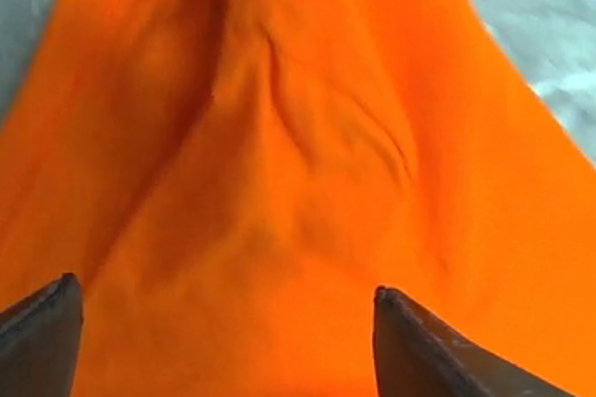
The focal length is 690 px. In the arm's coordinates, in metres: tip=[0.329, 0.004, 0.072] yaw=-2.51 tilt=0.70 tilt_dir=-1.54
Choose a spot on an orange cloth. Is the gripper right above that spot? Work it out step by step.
Orange cloth: at (273, 121)
Going straight down, the gripper lands at: (154, 227)
Gap right in the image ≈ 0.033 m
Gap up in the image ≈ 0.029 m
Image right, in the arm's axes = (cos(yaw), sin(yaw)) = (cos(-2.51), sin(-2.51)) = (-0.807, -0.590)
Image up, in the arm's axes = (-sin(yaw), cos(yaw)) = (0.590, -0.807)
Move = gap right × image right + gap up × image up = 0.033 × (-0.807, -0.590) + 0.029 × (0.590, -0.807) = (-0.010, -0.043) m
Goal = tip + move = (0.329, 0.004) + (-0.010, -0.043) = (0.319, -0.039) m
Distance to move = √((-0.010)² + (-0.043)²) = 0.044 m
Lined up (within 0.02 m)? 0.044 ≥ 0.02, so no
